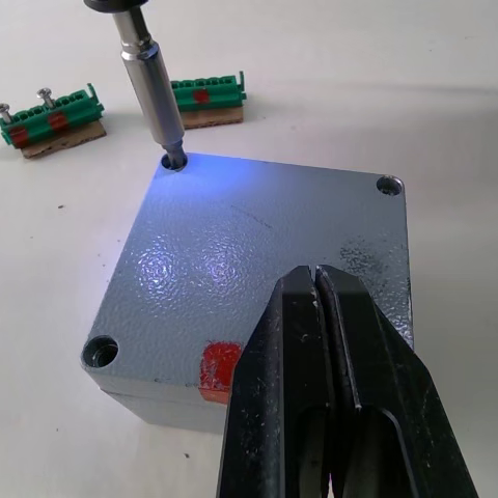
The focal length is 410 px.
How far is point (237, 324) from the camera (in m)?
0.101
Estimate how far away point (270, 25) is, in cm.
27.7
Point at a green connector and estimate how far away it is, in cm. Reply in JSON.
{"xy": [213, 92], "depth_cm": 21.4}
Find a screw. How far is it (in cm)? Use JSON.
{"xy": [2, 108], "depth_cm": 18.7}
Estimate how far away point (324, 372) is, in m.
0.063
